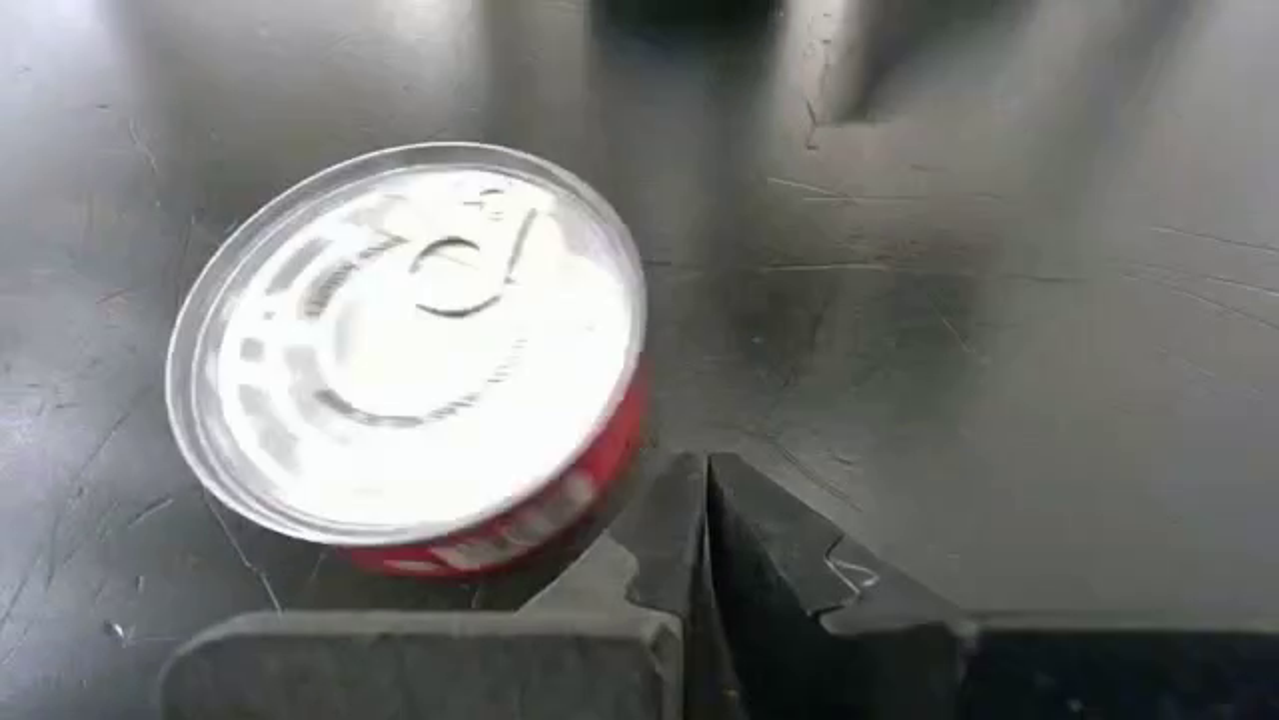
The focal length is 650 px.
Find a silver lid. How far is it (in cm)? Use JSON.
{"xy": [410, 329], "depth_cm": 11.5}
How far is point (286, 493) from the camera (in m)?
0.101
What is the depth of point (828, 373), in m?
0.144
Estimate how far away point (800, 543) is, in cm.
7.2
